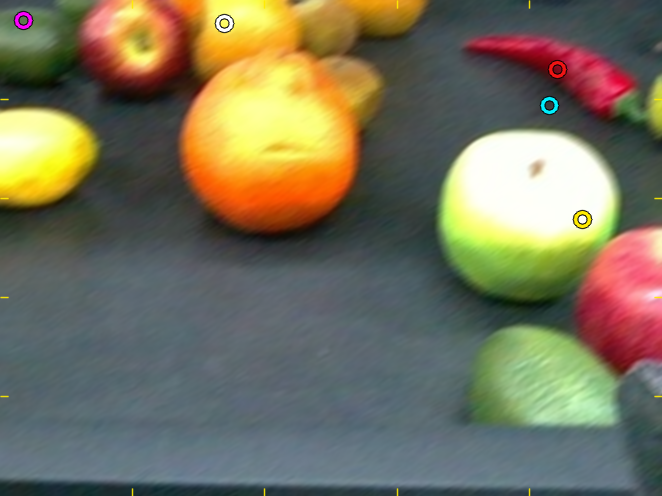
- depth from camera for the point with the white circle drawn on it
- 61.7 centimetres
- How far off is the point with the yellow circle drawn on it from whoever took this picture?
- 43.1 centimetres
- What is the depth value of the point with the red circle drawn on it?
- 69.6 centimetres
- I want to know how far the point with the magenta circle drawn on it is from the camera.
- 60.5 centimetres
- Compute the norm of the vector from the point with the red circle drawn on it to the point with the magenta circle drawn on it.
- 40.8 centimetres
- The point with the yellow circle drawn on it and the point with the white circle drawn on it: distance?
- 30.6 centimetres
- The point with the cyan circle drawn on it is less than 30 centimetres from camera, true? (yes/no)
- no
